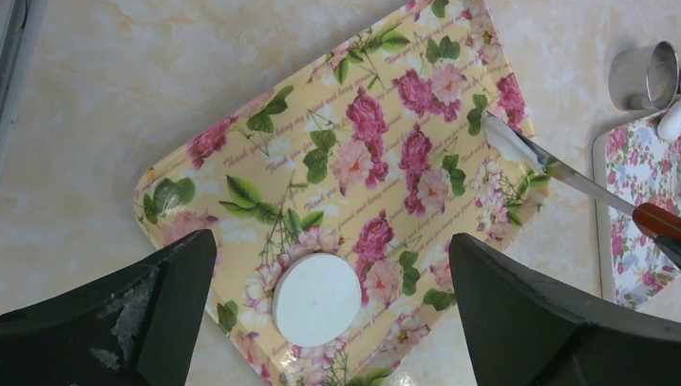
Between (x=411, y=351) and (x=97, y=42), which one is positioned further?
(x=411, y=351)

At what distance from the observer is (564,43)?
0.40 metres

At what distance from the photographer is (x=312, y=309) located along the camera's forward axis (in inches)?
10.66

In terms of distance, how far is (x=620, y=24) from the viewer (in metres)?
0.45

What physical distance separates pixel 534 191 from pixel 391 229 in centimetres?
16.5

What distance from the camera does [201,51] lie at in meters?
0.23

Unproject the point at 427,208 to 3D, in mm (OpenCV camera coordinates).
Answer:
(67, 12, 320)

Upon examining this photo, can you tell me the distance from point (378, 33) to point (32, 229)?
0.23m

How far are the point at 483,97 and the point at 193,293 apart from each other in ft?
0.97

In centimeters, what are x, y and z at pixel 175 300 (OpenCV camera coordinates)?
(-4.6, 3.0, 11.2)

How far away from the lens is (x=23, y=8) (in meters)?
0.20

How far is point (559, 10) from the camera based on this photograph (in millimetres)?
393

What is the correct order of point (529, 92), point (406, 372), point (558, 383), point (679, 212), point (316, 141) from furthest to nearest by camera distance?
point (679, 212) → point (529, 92) → point (406, 372) → point (316, 141) → point (558, 383)

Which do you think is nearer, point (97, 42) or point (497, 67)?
point (97, 42)

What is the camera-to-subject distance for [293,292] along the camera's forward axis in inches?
10.35

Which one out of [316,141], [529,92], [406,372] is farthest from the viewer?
[529,92]

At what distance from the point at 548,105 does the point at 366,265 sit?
0.808 ft

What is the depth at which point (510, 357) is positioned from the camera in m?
0.10

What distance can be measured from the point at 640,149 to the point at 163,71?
0.52 metres

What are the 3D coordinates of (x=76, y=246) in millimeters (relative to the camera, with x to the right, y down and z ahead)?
(-136, 28, 206)

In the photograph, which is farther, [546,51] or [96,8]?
[546,51]

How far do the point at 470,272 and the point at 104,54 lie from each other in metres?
0.20

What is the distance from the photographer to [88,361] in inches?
2.85
